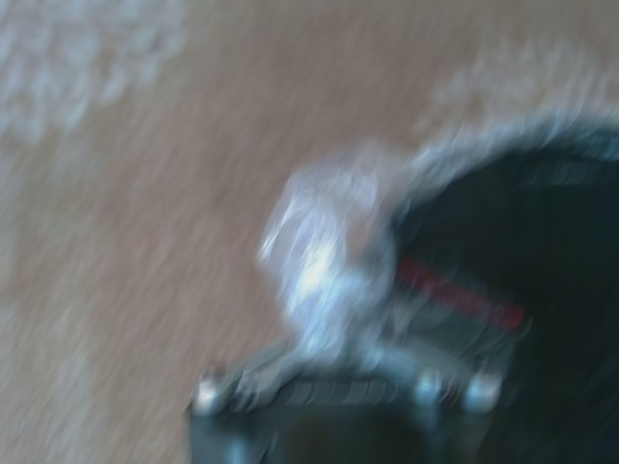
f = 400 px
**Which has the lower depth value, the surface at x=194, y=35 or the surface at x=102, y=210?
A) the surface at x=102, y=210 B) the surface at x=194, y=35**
A

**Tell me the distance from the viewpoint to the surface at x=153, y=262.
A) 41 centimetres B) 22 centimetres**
A

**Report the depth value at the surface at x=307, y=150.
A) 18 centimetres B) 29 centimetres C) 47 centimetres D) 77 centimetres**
C

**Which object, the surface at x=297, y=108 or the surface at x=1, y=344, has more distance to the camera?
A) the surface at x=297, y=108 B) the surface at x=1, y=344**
A

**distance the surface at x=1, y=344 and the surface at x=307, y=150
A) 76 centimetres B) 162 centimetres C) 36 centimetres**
C

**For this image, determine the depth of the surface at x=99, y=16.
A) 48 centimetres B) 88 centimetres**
A

